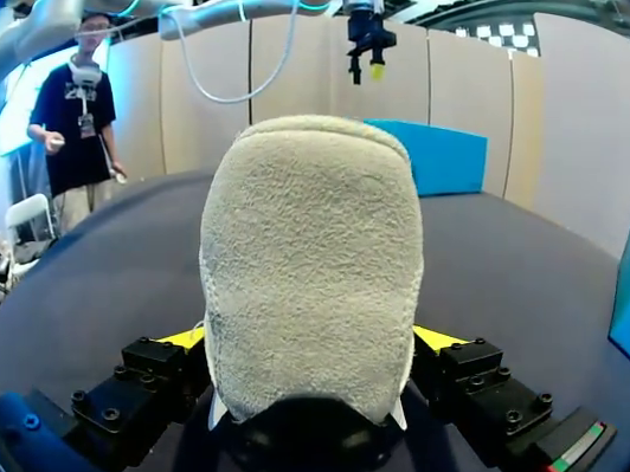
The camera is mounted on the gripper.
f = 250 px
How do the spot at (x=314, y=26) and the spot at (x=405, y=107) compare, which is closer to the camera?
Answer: The spot at (x=314, y=26)
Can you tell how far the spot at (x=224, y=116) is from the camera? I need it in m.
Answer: 1.48 meters
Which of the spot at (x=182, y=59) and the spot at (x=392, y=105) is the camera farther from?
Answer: The spot at (x=392, y=105)
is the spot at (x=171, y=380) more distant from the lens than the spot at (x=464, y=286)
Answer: No
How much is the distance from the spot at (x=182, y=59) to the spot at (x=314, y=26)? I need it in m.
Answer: 0.99 meters
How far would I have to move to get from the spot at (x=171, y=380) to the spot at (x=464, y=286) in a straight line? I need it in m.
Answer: 0.22 meters
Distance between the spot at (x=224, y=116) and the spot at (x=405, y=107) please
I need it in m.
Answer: 1.39 meters
